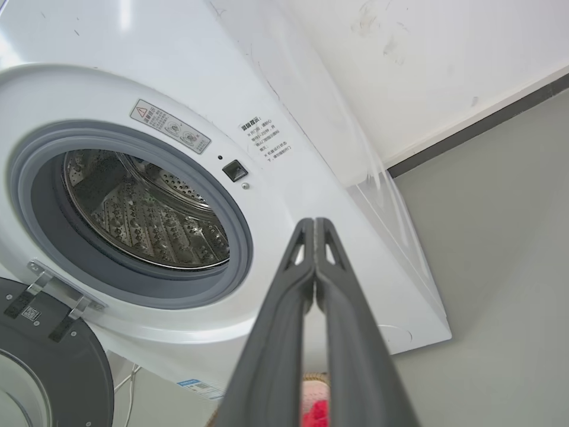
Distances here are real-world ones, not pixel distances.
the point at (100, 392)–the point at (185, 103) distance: 21 in
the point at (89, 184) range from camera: 27 in
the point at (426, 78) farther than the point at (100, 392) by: 10 in
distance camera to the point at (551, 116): 28 in
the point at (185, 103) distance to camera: 11 in
